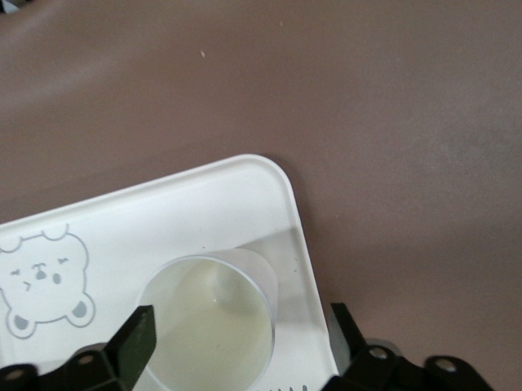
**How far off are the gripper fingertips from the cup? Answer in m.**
0.083

